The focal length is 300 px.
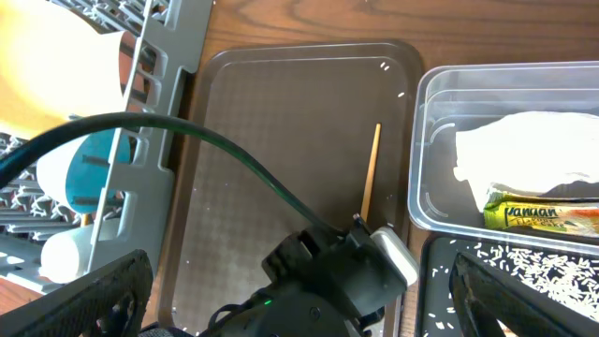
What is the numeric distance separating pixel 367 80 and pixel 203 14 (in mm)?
273

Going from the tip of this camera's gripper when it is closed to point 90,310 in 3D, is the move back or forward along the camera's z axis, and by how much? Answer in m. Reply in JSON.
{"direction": "back", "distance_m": 0.025}

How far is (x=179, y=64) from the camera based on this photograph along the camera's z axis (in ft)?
1.385

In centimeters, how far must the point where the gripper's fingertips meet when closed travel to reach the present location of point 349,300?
13.6

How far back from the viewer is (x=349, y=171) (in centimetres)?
35.5

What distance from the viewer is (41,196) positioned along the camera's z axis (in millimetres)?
507

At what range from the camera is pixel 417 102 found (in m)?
0.289

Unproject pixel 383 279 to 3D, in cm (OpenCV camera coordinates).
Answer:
(5.9, 7.6, 20.5)

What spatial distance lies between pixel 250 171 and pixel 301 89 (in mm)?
126

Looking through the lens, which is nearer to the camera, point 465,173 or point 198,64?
point 465,173

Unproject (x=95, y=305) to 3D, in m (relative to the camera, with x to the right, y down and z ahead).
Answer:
(-0.047, 0.033, 0.071)

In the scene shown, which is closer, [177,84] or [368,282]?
[368,282]

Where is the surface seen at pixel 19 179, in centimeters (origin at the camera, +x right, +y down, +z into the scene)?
(-46.3, 2.0, 50.1)

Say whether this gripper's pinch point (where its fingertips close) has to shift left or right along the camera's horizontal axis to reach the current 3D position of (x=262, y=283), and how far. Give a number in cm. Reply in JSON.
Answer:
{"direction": "left", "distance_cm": 4.1}

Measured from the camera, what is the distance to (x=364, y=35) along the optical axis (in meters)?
0.377

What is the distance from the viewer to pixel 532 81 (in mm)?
274

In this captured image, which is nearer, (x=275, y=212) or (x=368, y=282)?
(x=368, y=282)

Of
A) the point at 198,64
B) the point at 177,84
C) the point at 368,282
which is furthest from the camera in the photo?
the point at 198,64

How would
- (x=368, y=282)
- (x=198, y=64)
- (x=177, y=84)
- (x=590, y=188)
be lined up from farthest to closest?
(x=198, y=64) → (x=177, y=84) → (x=590, y=188) → (x=368, y=282)

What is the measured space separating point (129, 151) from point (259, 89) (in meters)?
0.184

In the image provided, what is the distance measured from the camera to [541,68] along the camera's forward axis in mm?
256

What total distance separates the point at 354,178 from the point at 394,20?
0.656 feet

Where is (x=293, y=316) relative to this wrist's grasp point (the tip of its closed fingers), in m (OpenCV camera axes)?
(-0.001, 0.041, 0.058)

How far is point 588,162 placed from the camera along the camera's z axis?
0.860 ft

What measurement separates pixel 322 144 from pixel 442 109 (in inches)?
5.40

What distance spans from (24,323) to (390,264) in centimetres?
19.0

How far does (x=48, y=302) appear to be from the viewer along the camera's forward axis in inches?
2.43
